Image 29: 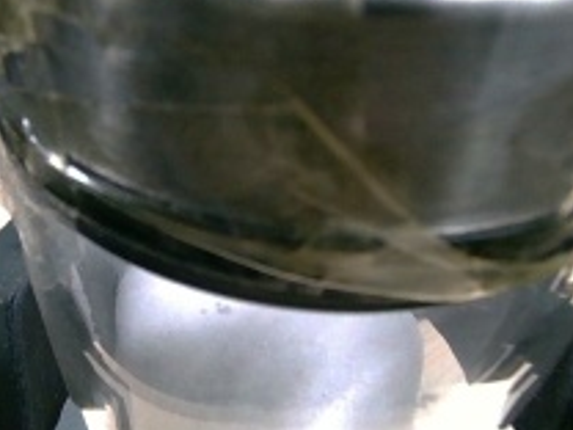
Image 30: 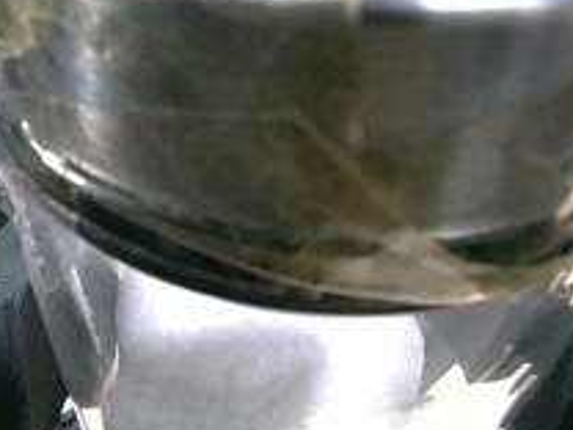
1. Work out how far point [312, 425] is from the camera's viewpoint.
About 6.8cm
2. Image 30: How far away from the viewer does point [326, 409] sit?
About 6.7cm
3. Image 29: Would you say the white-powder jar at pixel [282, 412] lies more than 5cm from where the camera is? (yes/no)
Yes
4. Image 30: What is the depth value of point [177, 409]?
About 6.7cm
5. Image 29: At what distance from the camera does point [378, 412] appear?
About 6.9cm
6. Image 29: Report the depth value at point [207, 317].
About 6.0cm
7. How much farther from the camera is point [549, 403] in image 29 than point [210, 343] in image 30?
2.1cm
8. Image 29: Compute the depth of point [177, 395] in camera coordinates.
About 6.6cm
